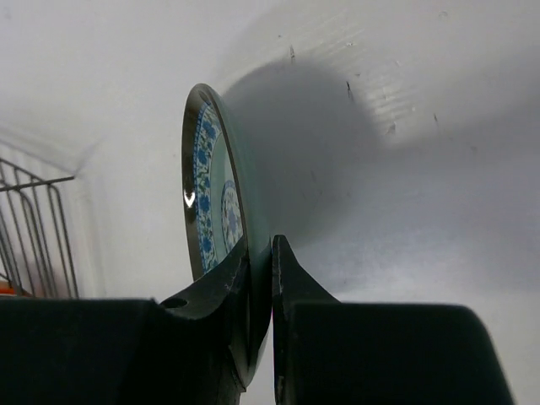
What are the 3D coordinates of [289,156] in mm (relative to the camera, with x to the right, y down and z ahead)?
(7, -25, 191)

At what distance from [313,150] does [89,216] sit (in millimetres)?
254

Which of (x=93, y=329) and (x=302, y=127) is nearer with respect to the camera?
(x=93, y=329)

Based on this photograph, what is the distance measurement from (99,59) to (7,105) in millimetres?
165

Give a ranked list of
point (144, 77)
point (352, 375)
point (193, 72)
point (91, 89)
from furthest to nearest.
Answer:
point (91, 89) → point (144, 77) → point (193, 72) → point (352, 375)

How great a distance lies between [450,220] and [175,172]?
0.603 feet

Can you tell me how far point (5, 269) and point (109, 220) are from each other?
0.836 feet

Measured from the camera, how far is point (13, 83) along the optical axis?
31.5 cm

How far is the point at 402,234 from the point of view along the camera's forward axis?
175mm

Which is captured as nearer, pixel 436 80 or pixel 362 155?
pixel 436 80

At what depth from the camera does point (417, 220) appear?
0.169 meters

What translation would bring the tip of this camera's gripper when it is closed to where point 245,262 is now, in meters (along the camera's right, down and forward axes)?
(-0.005, 0.001, -0.043)

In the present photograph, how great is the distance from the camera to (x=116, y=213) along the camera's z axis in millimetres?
302

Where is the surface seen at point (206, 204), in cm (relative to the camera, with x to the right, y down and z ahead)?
(-4.9, 0.3, 22.8)

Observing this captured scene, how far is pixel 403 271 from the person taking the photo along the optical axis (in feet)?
0.597

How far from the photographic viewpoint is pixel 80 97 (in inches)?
10.69

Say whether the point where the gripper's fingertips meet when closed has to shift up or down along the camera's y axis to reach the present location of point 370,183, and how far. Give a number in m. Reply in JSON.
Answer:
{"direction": "up", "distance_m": 0.028}

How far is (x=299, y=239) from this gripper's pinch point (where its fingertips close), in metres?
0.064

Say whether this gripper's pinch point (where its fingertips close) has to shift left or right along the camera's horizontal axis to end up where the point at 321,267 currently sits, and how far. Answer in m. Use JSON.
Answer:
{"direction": "right", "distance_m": 0.033}

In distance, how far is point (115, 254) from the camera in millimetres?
327

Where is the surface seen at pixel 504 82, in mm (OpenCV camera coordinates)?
(92, -48, 133)

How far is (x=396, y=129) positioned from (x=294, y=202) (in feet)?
0.236

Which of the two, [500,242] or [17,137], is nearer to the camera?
[500,242]

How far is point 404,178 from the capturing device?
0.165 meters

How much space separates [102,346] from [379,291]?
0.604 feet

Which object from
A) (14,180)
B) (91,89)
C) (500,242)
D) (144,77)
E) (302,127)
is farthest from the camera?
(14,180)

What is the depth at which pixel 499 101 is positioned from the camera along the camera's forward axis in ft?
0.446
